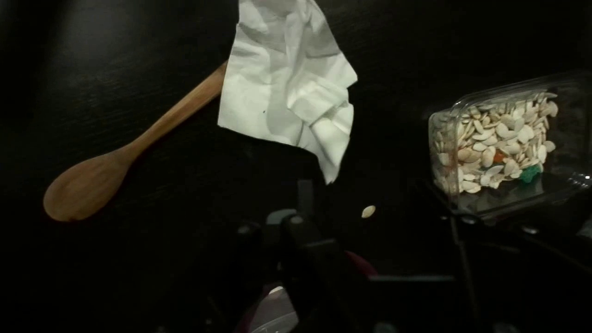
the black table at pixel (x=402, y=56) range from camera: 37.0 centimeters
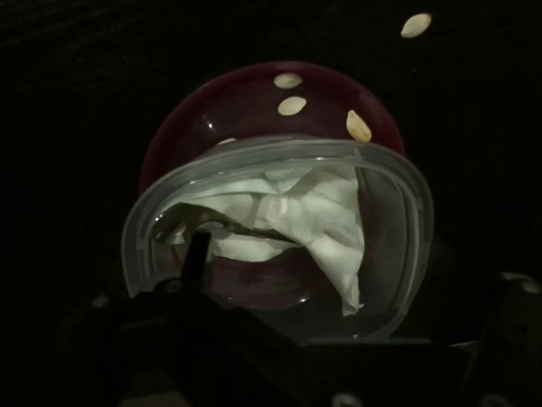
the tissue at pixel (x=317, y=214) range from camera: 26.6 centimeters
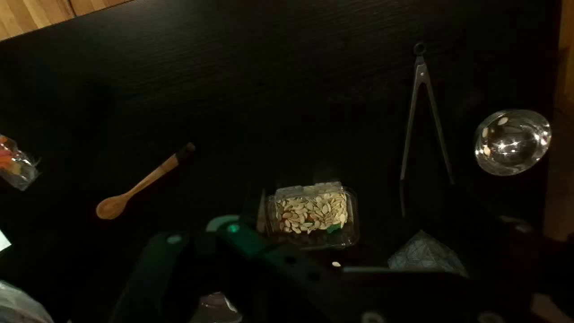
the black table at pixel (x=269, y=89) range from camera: 59.7 centimeters
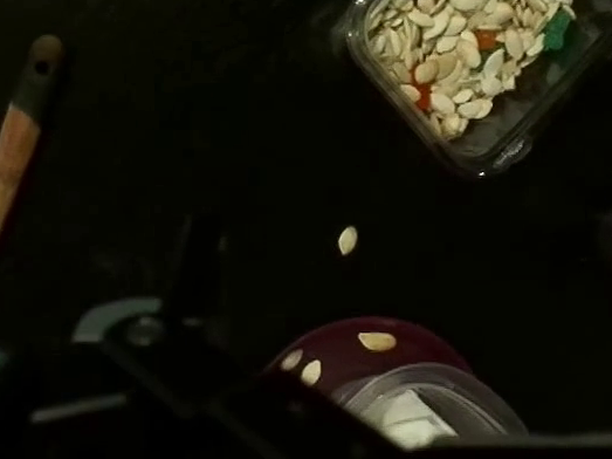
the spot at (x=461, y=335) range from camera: 61.1 centimeters
